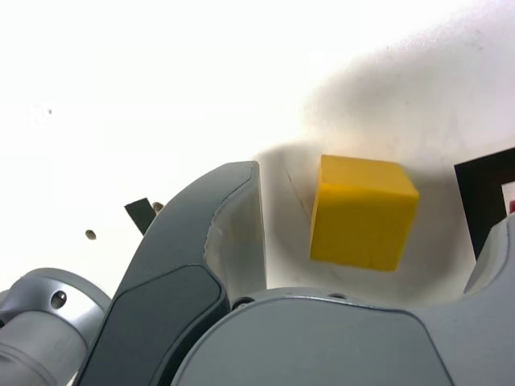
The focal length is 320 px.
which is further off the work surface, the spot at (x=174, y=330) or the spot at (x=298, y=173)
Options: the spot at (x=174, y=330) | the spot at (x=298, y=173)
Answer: the spot at (x=174, y=330)
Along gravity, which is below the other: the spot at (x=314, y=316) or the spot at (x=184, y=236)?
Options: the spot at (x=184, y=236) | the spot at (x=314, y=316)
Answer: the spot at (x=184, y=236)
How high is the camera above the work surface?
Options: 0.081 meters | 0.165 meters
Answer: 0.165 meters
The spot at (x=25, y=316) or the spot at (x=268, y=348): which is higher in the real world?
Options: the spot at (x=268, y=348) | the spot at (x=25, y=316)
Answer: the spot at (x=268, y=348)
